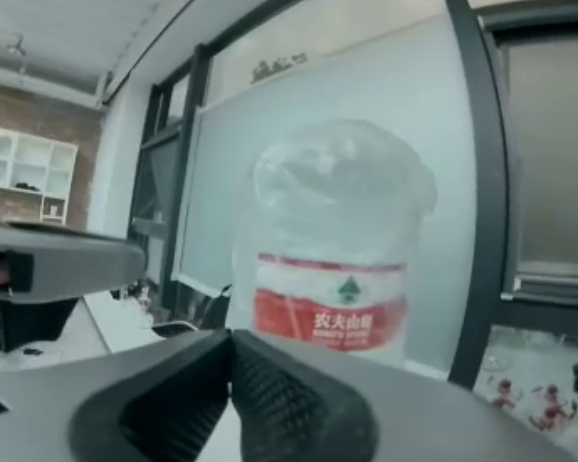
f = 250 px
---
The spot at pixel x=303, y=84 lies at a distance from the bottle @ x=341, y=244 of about 1.10 m.
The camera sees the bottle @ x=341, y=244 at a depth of 0.27 m.
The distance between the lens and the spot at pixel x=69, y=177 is 2.23 m.
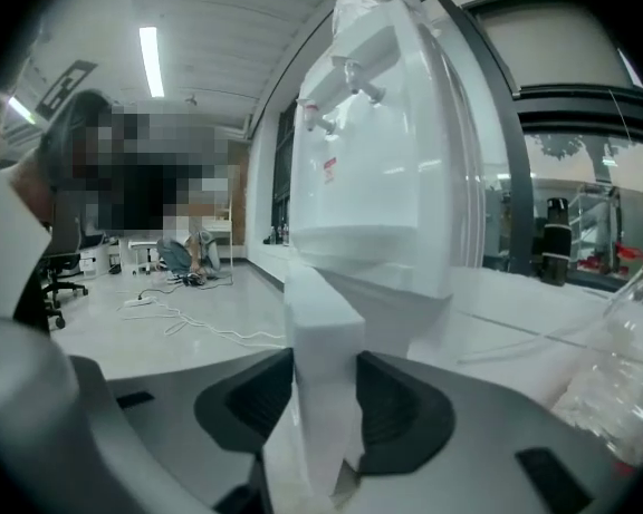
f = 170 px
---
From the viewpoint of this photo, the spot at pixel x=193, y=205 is 2.56 m away.
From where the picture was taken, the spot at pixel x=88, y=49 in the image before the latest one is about 1.74 m away.
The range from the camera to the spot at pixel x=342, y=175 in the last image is 0.24 m.
